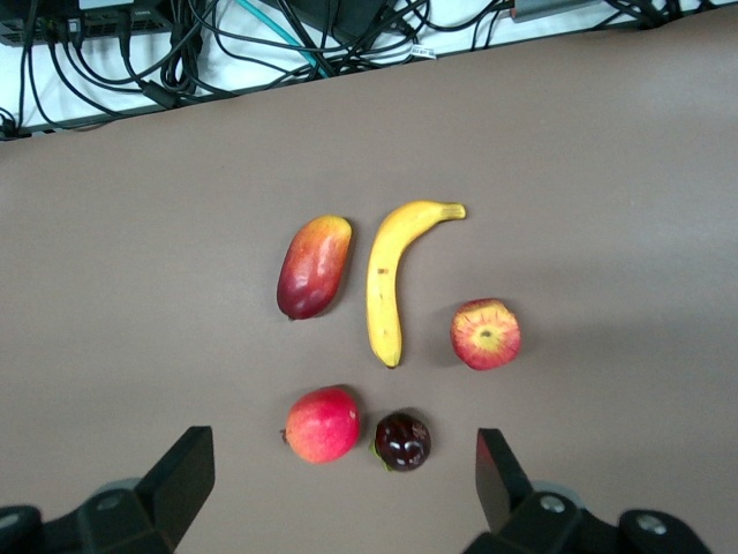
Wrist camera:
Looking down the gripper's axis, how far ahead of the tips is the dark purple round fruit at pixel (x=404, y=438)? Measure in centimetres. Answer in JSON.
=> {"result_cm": 28.5}
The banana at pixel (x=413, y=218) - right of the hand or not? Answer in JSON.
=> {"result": true}
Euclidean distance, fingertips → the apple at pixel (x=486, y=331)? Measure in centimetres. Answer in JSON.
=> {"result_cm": 29.6}
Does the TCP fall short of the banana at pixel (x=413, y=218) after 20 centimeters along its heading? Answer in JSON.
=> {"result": true}
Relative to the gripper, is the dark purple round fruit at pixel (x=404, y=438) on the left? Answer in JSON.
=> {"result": false}
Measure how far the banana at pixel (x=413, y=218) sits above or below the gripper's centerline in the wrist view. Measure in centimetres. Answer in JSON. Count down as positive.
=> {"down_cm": -10.2}
